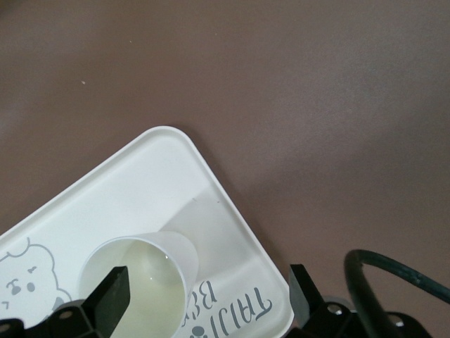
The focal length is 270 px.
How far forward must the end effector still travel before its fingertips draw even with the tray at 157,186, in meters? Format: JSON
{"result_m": 0.105}
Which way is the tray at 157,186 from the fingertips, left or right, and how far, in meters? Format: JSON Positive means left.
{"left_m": 0.056}
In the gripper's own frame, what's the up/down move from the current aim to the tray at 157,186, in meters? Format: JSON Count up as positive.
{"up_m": 0.032}
